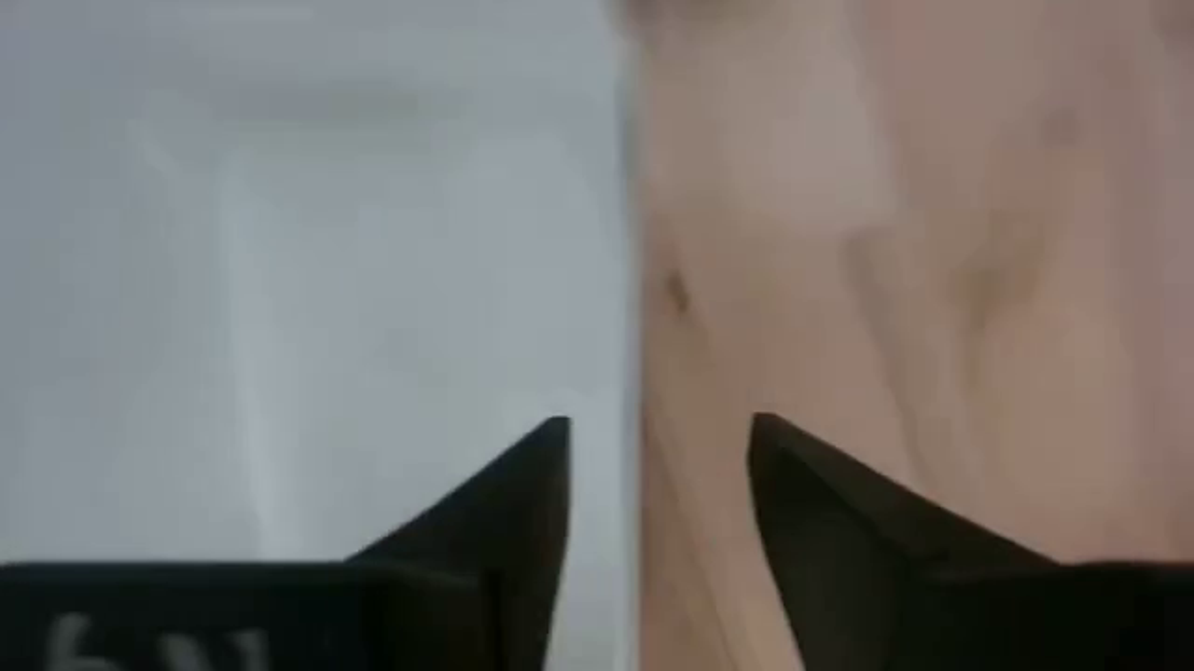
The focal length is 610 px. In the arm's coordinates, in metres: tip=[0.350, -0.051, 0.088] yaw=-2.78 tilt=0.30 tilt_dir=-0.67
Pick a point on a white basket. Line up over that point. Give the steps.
White basket: at (299, 280)
Going straight down, the gripper lands at: (676, 364)
Offset right in the image ≈ -0.137 m
Offset up in the image ≈ 0.027 m
Image right, in the arm's axes = (cos(yaw), sin(yaw)) = (cos(-2.78), sin(-2.78)) = (-0.935, -0.354)
Image up, in the arm's axes = (-sin(yaw), cos(yaw)) = (0.354, -0.935)
Move = offset right × image right + offset up × image up = -0.137 × (-0.935, -0.354) + 0.027 × (0.354, -0.935) = (0.138, 0.023) m
Goal = tip + move = (0.350, -0.051) + (0.138, 0.023) = (0.488, -0.028) m
Distance to move = √(0.138² + 0.023²) = 0.140 m
Lined up to begin with (within 0.02 m)? 0.140 ≥ 0.02, so no
